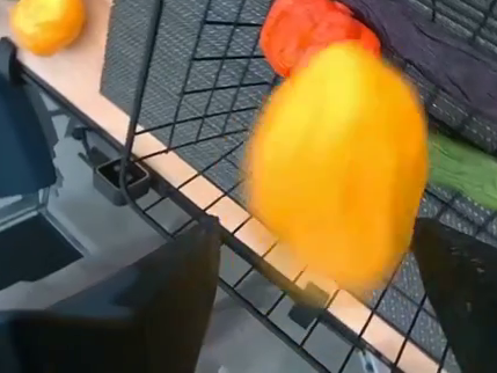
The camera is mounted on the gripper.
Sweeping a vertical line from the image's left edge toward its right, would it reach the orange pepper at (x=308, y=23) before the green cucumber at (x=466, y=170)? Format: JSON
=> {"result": "yes"}
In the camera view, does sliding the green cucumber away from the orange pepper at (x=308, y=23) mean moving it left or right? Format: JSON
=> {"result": "right"}
